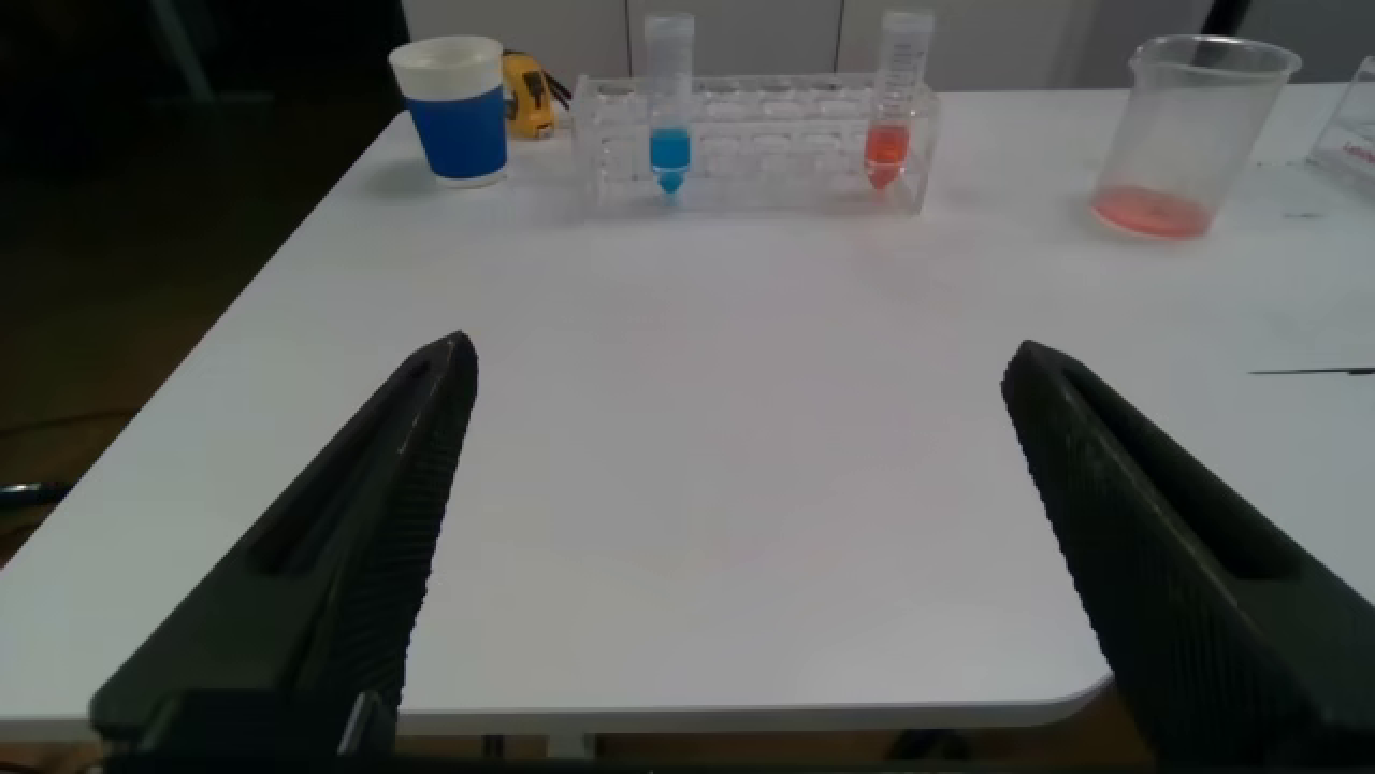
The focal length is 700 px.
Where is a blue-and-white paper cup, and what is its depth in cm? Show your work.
Pixel: (445, 67)
Edges: (411, 114), (504, 109)
Span in pixels = sqrt((504 - 411)^2 + (114 - 109)^2) = 93 px
Real span: about 6.4 cm
Distance from the camera = focal length * real span / span in pixels = 700 * 6.4 / 93 = 48.2 cm
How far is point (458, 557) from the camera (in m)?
0.27
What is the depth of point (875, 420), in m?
0.32
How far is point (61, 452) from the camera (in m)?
1.40
